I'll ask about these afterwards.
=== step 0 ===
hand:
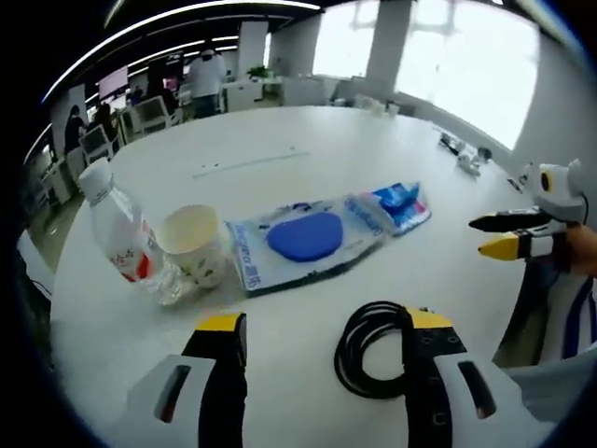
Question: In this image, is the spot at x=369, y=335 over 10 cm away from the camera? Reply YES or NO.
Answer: YES

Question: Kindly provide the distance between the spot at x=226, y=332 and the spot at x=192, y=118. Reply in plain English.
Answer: 305.3 cm

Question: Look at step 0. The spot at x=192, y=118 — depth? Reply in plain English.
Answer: 202.3 cm from the camera.

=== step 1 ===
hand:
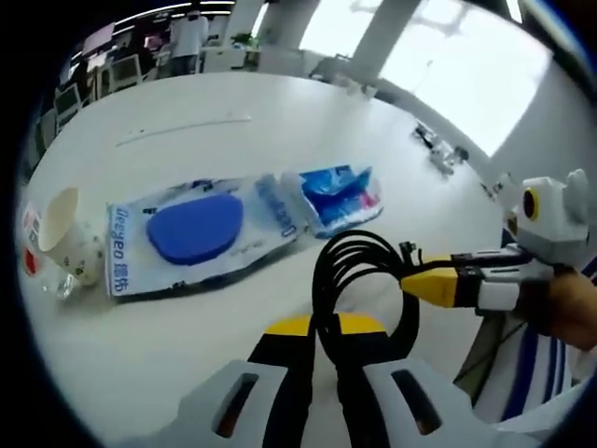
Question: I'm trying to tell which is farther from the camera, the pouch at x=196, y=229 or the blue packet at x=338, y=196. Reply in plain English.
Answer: The blue packet is deeper.

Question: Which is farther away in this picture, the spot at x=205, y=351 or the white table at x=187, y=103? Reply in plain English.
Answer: Farther: the white table at x=187, y=103

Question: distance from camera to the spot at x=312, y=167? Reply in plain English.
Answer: 31.0 cm from the camera.

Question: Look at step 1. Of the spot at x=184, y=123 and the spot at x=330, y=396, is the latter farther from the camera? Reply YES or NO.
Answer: NO

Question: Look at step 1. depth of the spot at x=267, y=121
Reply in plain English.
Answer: About 36.6 cm.

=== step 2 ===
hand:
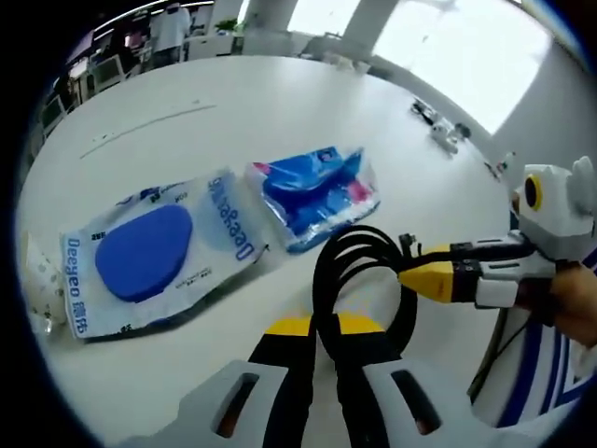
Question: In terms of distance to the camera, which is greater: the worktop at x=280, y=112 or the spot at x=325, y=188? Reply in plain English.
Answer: The worktop at x=280, y=112, it's more distant.

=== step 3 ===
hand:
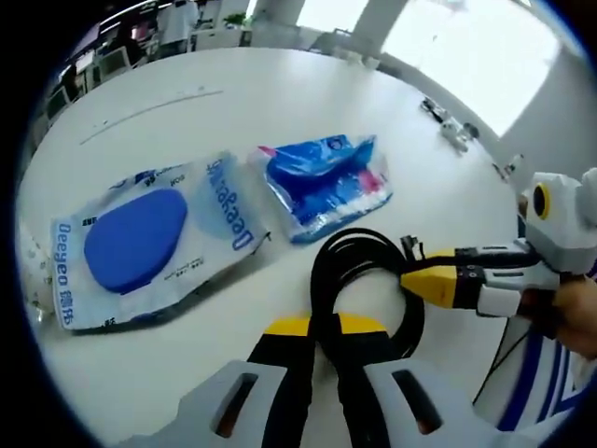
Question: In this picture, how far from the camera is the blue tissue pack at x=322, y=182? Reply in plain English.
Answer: Depth: 17.1 cm.

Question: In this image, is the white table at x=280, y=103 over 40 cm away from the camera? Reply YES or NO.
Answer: NO

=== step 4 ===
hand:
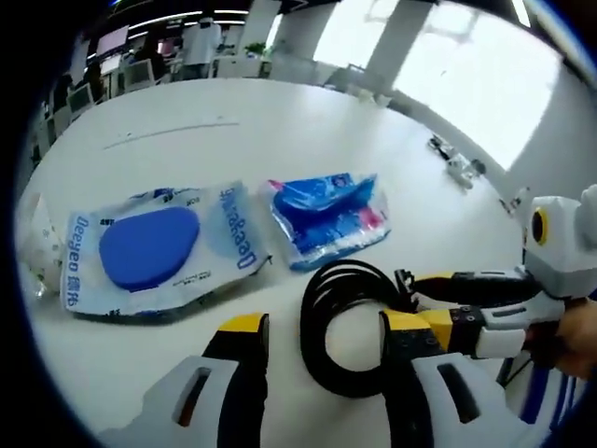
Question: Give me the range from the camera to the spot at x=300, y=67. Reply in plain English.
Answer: Roughly 142.6 cm.

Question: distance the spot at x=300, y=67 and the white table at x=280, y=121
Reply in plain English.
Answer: Roughly 172.3 cm.

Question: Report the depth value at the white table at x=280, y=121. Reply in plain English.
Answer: Looks like 35.7 cm.

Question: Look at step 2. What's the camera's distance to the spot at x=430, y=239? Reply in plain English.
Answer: It's about 23.8 cm away.

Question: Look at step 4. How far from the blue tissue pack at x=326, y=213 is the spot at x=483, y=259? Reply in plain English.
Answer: The distance is about 33.9 cm.

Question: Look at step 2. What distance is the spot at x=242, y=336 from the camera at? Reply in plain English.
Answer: About 12.1 cm.

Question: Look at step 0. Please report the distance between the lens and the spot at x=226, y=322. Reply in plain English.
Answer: Its depth is about 8.7 cm.

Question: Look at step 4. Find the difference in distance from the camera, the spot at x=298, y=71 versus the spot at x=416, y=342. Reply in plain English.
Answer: The spot at x=298, y=71 sits 137.0 cm further back.

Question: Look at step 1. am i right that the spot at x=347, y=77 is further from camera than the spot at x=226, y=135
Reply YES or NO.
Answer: YES

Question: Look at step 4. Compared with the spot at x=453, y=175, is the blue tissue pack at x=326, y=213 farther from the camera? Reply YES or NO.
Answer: NO

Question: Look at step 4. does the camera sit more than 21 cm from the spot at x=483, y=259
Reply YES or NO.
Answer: YES

